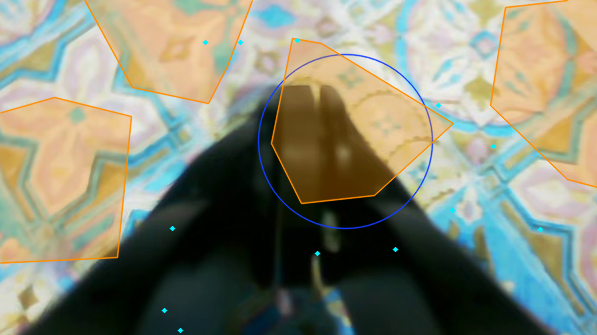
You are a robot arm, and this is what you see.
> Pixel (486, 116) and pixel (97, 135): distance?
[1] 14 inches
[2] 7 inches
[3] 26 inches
2
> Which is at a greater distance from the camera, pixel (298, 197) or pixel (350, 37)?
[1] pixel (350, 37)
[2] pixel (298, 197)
1
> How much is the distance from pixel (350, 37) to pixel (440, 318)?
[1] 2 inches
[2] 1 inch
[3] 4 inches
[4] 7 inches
4
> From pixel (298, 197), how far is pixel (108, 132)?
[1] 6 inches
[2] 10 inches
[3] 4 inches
1
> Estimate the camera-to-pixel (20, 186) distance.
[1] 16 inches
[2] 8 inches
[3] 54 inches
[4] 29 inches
2
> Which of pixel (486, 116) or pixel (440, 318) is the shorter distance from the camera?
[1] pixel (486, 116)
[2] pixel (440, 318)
2
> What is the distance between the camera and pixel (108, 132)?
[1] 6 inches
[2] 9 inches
2
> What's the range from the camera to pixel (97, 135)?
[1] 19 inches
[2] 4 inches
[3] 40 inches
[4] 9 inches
4
